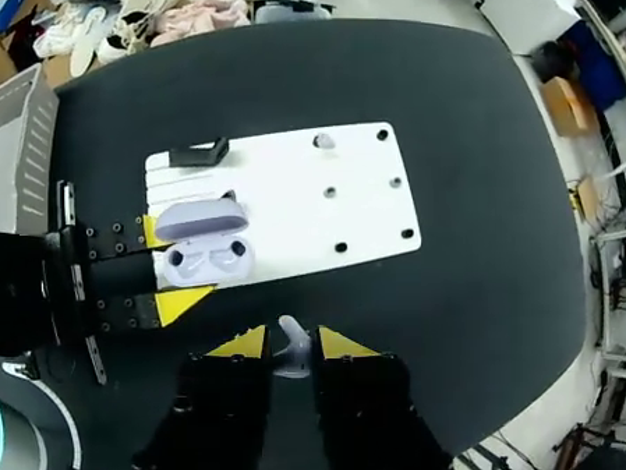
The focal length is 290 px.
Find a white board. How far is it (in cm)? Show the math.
Position in the image: (310, 198)
Endpoints: (268, 136), (294, 274)
Span in the image = sqrt((294 - 268)^2 + (274 - 136)^2) = 140 px
True span ≈ 15.6 cm
Distance = focal length * true span / span in the image = 290 * 15.6 / 140 = 32.3 cm
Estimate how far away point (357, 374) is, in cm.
8.1
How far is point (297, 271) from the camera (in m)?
0.303
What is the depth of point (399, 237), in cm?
31.8
